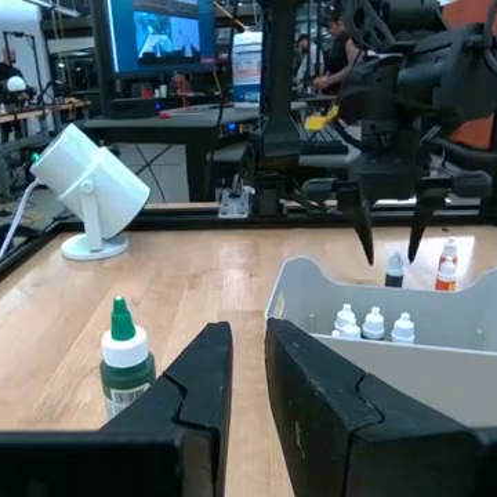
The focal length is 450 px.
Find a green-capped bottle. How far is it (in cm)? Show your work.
Location: (130, 363)
Edge pixels: (102, 357), (152, 357)
Size in pixels = 152 - 102 = 50 px
Real size: about 2.9 cm
Distance from the camera = focal length * real size / size in pixels = 450 * 2.9 / 50 = 26.1 cm
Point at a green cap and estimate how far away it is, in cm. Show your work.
Location: (123, 325)
Edge pixels: (122, 297), (122, 340)
Size in pixels = 340 - 297 = 43 px
Real size: about 2.5 cm
Distance from the camera = focal length * real size / size in pixels = 450 * 2.5 / 43 = 26.2 cm
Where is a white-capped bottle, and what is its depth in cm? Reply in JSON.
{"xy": [402, 329], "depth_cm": 36.4}
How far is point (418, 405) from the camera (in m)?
0.06
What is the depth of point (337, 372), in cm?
7.5
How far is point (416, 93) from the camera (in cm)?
36.4
